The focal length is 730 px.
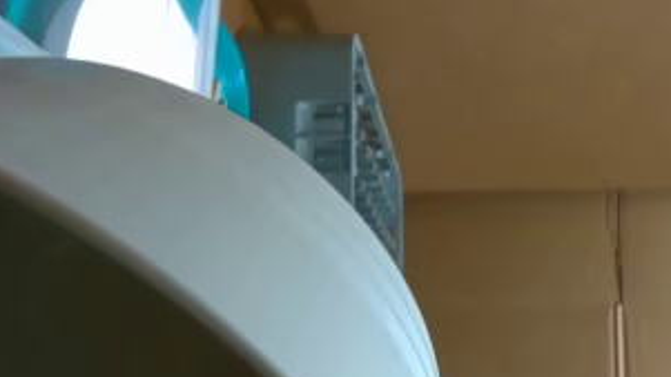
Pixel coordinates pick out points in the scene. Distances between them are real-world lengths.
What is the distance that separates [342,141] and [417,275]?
24.29 inches

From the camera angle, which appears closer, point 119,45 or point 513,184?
point 119,45

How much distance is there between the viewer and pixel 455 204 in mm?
1218

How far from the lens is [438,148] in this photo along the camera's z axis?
41.01 inches

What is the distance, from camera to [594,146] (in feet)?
3.281

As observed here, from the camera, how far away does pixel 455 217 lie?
1213 mm

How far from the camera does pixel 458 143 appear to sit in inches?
40.13

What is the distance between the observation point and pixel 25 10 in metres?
0.340

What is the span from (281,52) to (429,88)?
0.272 metres

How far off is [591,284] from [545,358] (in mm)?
144

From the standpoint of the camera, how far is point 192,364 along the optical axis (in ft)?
0.420

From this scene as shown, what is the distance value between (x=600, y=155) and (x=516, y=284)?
0.264 m

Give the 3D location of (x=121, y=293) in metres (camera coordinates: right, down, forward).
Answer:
(-0.035, 0.018, 0.127)

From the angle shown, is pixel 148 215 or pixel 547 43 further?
pixel 547 43

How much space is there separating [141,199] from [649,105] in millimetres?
904

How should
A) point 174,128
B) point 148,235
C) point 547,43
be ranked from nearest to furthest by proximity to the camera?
point 148,235 < point 174,128 < point 547,43

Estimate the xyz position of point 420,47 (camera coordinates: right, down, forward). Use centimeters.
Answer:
(9.2, -14.9, 78.0)

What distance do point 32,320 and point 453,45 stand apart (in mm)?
683

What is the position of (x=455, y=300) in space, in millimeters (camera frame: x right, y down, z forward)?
(199, 183, 1171)

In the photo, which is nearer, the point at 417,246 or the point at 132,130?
the point at 132,130

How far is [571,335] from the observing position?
3.664 feet

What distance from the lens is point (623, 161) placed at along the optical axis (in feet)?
3.442

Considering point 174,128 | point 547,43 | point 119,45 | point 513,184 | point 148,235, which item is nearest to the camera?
point 148,235
